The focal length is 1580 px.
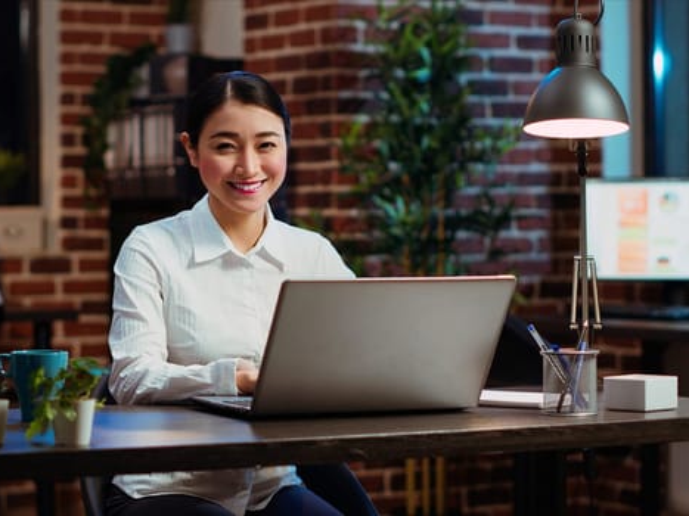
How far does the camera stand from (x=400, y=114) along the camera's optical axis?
471 centimetres

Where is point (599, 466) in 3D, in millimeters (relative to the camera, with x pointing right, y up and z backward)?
(833, -681, -5163)

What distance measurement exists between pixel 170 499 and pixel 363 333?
1.44 ft

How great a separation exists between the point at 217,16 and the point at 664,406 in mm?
3518

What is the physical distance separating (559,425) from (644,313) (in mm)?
2381

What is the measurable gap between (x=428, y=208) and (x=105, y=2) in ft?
5.90

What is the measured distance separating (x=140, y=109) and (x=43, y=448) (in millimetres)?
3450

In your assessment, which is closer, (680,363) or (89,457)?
(89,457)

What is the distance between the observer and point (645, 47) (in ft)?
16.8

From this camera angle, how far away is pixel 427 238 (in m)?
4.78

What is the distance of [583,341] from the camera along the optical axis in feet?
7.87

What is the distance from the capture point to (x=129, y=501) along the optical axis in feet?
7.94

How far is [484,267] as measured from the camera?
5069 mm

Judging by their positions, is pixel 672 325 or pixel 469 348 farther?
pixel 672 325

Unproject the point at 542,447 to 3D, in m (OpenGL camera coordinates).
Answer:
(0.27, -0.26, -2.19)

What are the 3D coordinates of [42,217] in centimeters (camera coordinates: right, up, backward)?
(-114, 15, -592)

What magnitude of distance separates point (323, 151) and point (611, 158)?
0.96 m

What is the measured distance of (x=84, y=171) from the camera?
5855mm

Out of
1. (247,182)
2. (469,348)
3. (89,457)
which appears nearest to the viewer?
(89,457)

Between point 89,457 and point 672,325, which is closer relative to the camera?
point 89,457

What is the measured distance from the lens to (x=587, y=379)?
2.31 meters

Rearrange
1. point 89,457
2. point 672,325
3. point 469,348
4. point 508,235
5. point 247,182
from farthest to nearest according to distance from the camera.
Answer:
point 508,235 → point 672,325 → point 247,182 → point 469,348 → point 89,457

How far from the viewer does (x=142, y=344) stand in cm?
254
